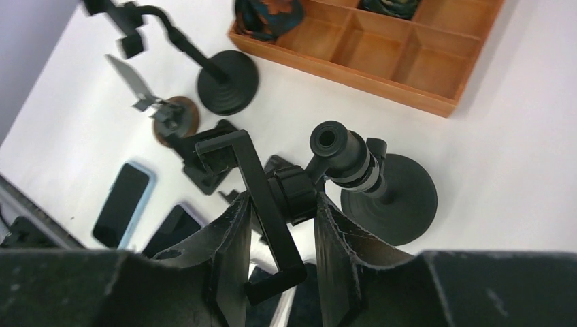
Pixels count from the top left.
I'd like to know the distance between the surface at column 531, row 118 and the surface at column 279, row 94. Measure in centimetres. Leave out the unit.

34.0

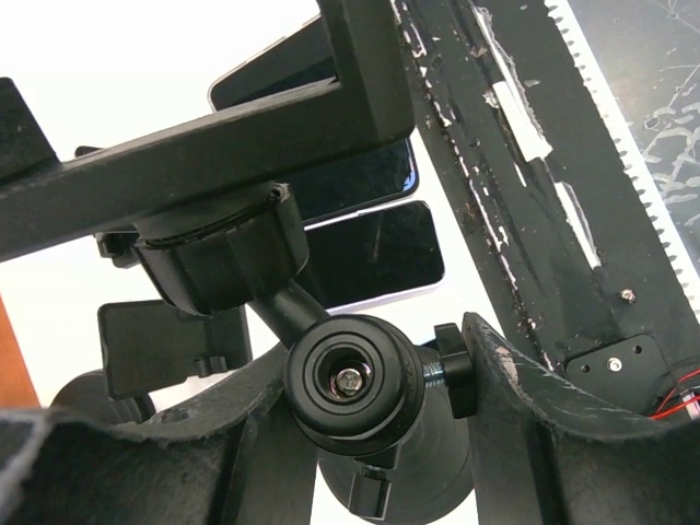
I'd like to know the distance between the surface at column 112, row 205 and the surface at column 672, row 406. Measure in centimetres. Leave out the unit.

37.8

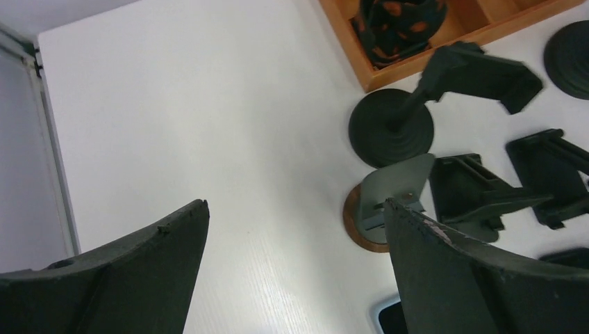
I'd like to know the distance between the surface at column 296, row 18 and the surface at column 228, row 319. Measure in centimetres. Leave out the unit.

42.2

